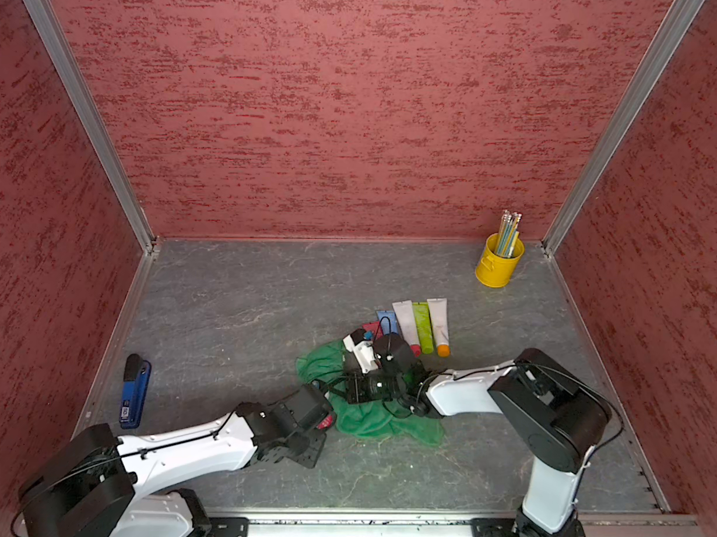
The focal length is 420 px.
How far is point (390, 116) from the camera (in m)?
0.96
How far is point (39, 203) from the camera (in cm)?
81.5
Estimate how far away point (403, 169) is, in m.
1.07
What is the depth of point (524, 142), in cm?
101.7
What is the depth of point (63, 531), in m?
0.42
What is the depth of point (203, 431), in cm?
54.1
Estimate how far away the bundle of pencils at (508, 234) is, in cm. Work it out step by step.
Actual size: about 11.2 cm
Endpoints: (503, 256), (513, 212)
Size in pixels = sqrt((513 - 503)^2 + (256 - 212)^2) = 45 px
Distance from the camera = focal length * actual size / size in pixels = 420 * 11.2 / 45 = 104.5 cm
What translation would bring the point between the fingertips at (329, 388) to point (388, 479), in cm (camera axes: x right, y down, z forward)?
11.7, 15.6, -8.8
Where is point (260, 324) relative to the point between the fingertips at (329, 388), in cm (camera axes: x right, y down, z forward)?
-17.3, -12.6, 13.9
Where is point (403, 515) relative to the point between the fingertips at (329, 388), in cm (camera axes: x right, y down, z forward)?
13.9, 20.4, -12.9
